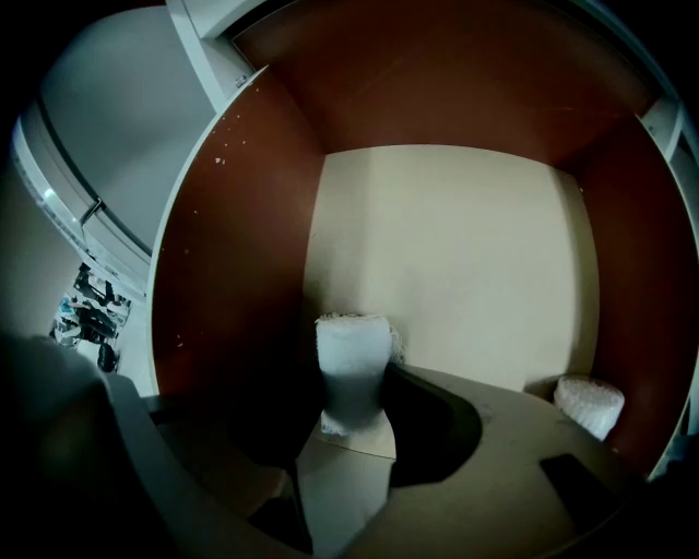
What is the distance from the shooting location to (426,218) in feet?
0.424

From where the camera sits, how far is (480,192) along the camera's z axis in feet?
0.397

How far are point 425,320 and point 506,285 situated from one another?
7.9cm

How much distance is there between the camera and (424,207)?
130mm

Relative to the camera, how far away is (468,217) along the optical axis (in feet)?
0.401

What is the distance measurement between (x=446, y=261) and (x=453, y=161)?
0.344 feet

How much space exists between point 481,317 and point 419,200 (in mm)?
112

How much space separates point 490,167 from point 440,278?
13.3 cm

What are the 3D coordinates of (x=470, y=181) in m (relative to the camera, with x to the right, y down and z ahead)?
(0.111, -0.092, 0.123)

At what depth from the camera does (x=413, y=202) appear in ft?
0.433

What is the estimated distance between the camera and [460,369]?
0.371 feet

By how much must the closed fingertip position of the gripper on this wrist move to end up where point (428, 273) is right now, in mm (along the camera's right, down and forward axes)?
(67, -57, 19)

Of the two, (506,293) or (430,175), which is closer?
(506,293)

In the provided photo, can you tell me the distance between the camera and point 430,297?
12.3 centimetres

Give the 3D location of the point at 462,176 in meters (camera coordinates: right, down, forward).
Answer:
(0.104, -0.098, 0.125)

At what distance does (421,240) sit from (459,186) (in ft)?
0.226

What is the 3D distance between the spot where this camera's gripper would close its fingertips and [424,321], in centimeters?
6.8

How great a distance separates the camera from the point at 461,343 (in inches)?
4.55

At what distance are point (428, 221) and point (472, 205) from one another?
46 mm

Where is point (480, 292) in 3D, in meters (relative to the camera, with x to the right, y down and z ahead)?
(0.105, 0.011, 0.116)

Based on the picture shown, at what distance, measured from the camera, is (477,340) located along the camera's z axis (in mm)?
113
